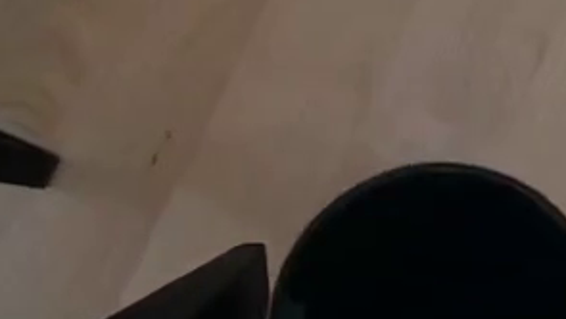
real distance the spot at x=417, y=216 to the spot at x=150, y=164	13 cm
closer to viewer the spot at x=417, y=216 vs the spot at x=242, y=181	the spot at x=417, y=216
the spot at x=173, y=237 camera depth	20 cm
